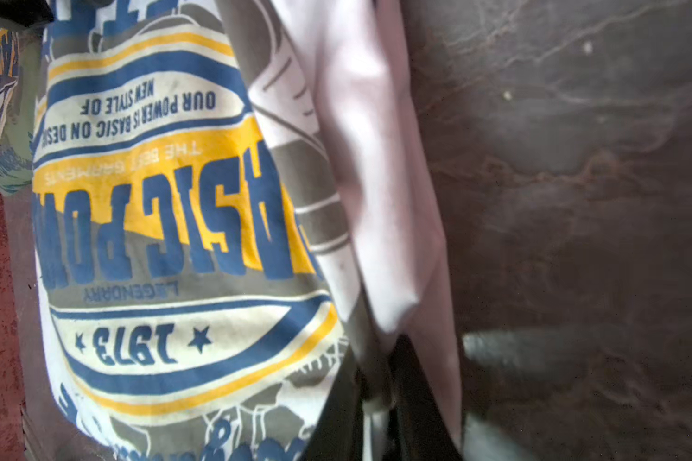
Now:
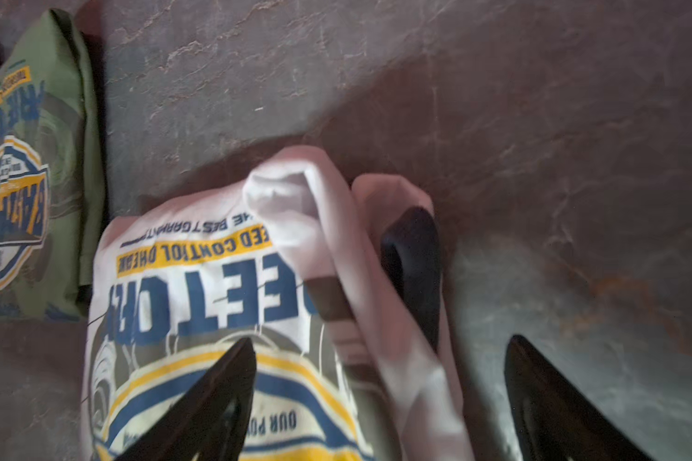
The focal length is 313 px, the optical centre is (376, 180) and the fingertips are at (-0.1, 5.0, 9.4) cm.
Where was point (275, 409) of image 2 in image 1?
[189, 87]
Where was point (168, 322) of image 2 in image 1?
[94, 20]
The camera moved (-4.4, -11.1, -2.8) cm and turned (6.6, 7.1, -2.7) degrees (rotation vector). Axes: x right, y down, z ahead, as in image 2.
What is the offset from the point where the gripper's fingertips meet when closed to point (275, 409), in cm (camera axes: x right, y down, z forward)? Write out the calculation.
Same point in image 1: (189, 87)
Lens distortion: small
Without the rotation = (189, 87) rotated by (-6.6, -7.1, 2.7) degrees = (143, 109)
Disparity in y = 109 - 409 = -300 px
Pixels from centre = 109 - 180 = -71 px
Depth = (focal length * move down - pixels from centre * move ahead) / disparity = (313 * (-11.1) - (-71) * (-2.8)) / (-300) = (-3474.3 - 198.8) / (-300) = -3673.1 / (-300) = 12.2 cm
Right of the camera ~ -4.0 cm
Down from the camera ~ 8.4 cm
From the fingertips = (right, down, depth) - fingertips = (-4.0, 8.4, 12.2) - (-0.1, 5.0, 9.4) = (-3.9, 3.4, 2.8) cm
Between the fingers? no
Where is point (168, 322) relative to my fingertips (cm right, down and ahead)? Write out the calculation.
Same point in image 1: (94, 20)
Lens distortion: small
Without the rotation = (94, 20) rotated by (-6.6, -7.1, 2.7) degrees = (42, 32)
Disparity in y = 32 - 322 = -290 px
Pixels from centre = 32 - 180 = -148 px
Depth = (focal length * move down - pixels from centre * move ahead) / disparity = (313 * (-11.1) - (-148) * (-2.8)) / (-290) = (-3474.3 - 414.4) / (-290) = -3888.7 / (-290) = 13.4 cm
Right of the camera ~ -8.9 cm
Down from the camera ~ 5.7 cm
From the fingertips = (right, down, depth) - fingertips = (-8.9, 5.7, 13.4) - (-0.1, 5.0, 9.4) = (-8.8, 0.7, 4.0) cm
Between the fingers? no
